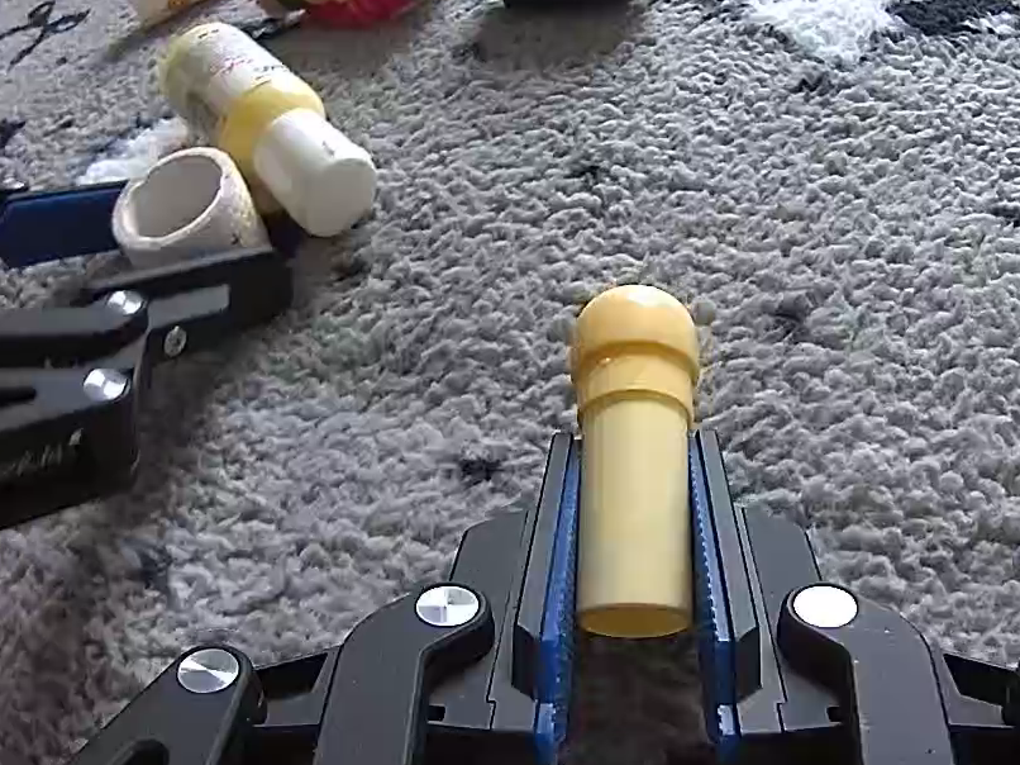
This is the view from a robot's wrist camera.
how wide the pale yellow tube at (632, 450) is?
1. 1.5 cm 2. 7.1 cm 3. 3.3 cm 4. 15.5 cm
1
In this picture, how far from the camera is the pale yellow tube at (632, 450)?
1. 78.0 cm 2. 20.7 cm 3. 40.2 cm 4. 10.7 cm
4
